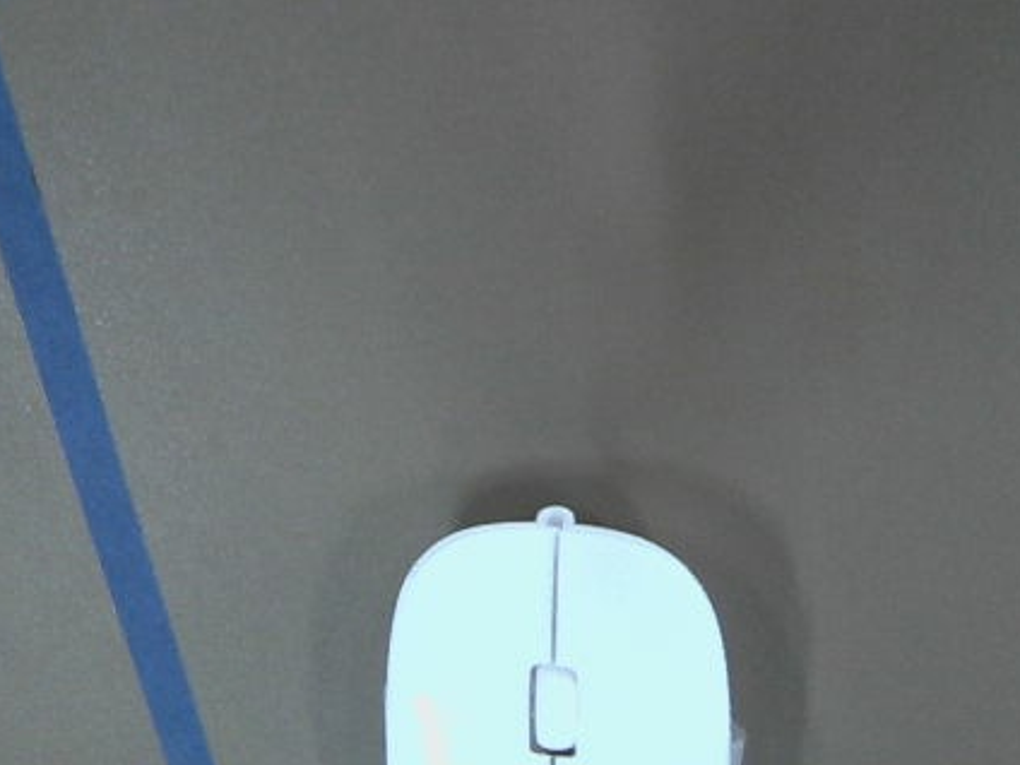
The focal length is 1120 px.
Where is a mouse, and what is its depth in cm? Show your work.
Position in the image: (559, 713)
Endpoints: (386, 674), (727, 674)
Apparent span = 727 - 386 = 341 px
Physical span ~ 5.2 cm
Depth = focal length * physical span / apparent span = 1120 * 5.2 / 341 = 17.1 cm
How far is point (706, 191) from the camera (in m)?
0.157
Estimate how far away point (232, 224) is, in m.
0.169
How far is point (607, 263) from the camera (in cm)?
16.3
